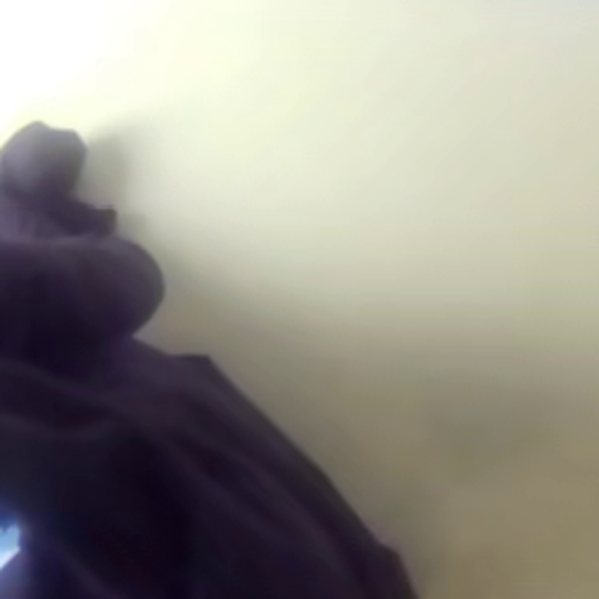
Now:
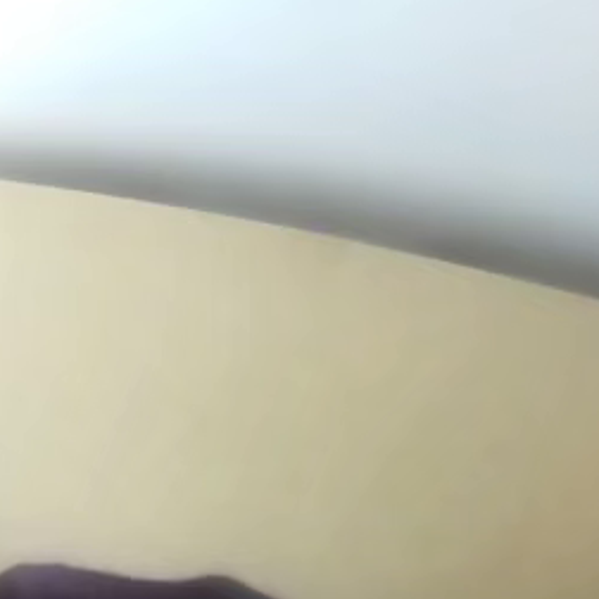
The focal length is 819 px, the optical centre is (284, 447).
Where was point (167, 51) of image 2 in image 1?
out of view
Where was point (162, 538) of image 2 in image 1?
[370, 173]
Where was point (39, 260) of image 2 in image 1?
[225, 1]
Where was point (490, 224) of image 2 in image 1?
out of view
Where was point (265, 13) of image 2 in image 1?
out of view
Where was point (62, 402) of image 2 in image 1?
[263, 91]
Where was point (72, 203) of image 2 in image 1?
out of view
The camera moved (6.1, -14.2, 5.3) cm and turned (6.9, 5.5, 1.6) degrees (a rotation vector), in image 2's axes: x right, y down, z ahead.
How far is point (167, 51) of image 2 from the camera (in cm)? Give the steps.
Same point in image 1: out of view, so can't triangulate
Depth ≈ 54.0 cm
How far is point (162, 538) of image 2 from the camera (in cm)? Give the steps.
Same point in image 1: (370, 173)
Lens distortion: too large to triangulate
Depth ≈ 39.3 cm
